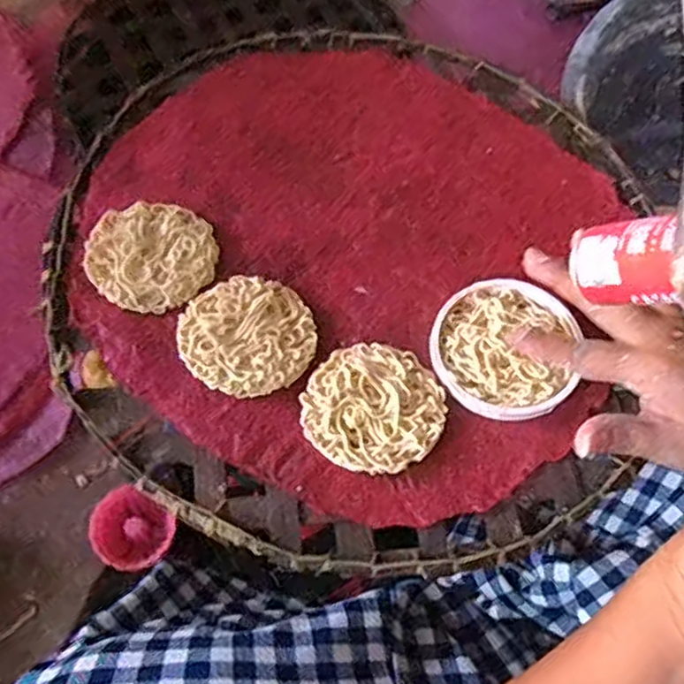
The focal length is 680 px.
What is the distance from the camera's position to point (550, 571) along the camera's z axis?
1.423 feet

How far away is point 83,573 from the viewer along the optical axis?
0.545 metres

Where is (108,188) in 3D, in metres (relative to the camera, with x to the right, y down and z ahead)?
(-0.151, -0.099, 0.440)

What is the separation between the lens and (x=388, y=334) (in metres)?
0.410

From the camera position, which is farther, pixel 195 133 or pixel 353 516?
pixel 195 133

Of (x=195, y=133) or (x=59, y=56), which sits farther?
(x=59, y=56)

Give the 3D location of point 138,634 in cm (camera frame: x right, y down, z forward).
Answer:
(-11.1, 16.0, 37.2)

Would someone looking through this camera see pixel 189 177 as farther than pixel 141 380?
Yes

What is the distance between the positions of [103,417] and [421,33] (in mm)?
651

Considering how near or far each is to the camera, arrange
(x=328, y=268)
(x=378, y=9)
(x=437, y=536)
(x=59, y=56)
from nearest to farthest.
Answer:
(x=437, y=536) → (x=328, y=268) → (x=59, y=56) → (x=378, y=9)

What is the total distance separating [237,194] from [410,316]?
0.140 m

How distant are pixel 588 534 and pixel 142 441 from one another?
30.8 cm

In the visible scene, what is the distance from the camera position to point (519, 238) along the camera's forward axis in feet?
1.451

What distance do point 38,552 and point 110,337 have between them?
0.250 meters

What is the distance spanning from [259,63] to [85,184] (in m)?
0.151

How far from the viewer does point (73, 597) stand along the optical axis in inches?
21.20

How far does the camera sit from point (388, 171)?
464mm

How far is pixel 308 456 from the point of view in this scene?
1.209 ft

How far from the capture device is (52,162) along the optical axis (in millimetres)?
682

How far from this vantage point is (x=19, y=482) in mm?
560

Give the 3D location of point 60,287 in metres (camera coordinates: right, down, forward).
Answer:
(-0.168, -0.032, 0.406)

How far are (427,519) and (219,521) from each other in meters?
0.108

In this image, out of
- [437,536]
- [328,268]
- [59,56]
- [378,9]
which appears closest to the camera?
[437,536]
